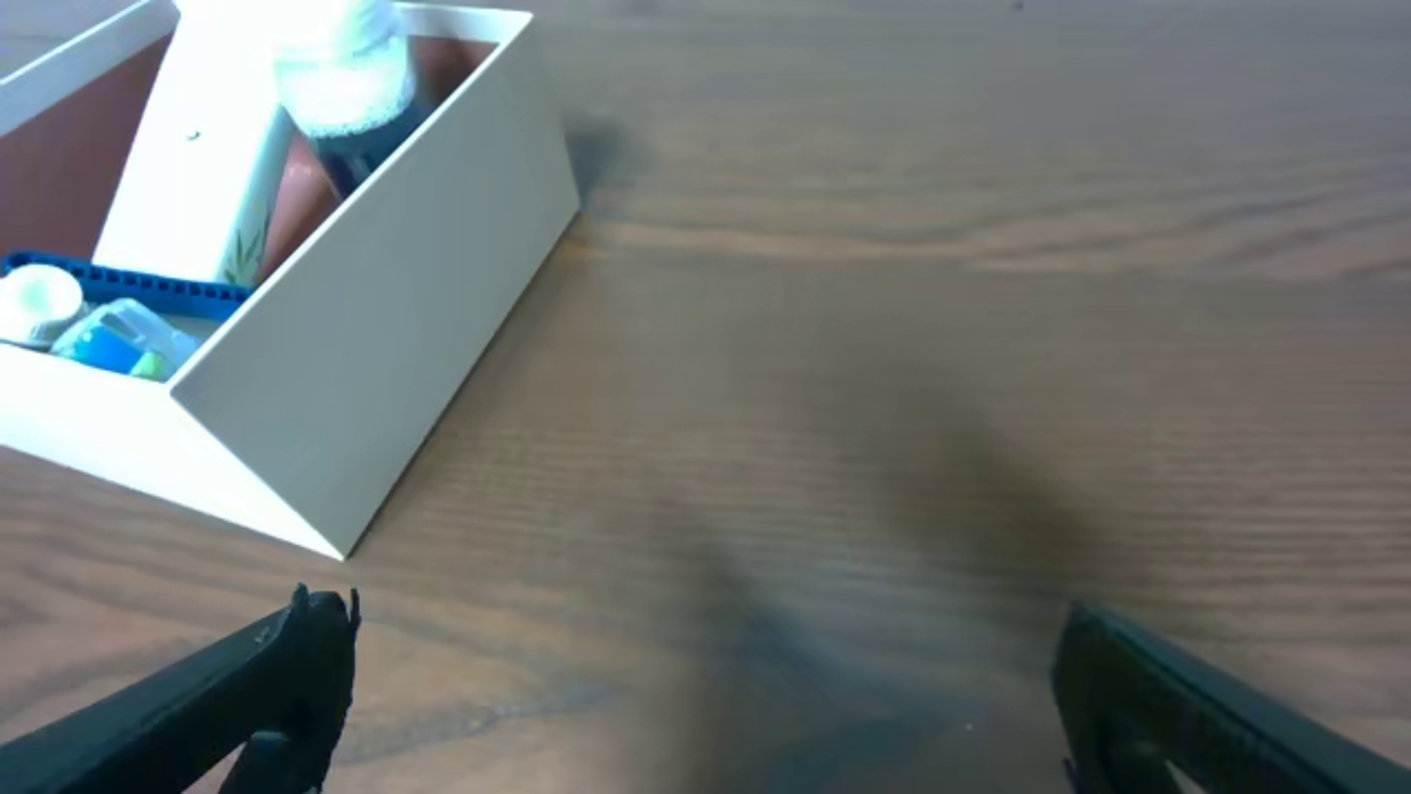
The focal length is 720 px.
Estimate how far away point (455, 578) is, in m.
0.228
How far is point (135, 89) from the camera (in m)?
0.310
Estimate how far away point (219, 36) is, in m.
0.278
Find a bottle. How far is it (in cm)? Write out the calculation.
Pixel: (345, 69)
Edge pixels: (287, 107), (414, 69)
Size in pixels = sqrt((414 - 287)**2 + (107 - 69)**2) = 133 px
Actual size ~ 4.1 cm
Depth = focal length * actual size / size in pixels = 720 * 4.1 / 133 = 22.2 cm
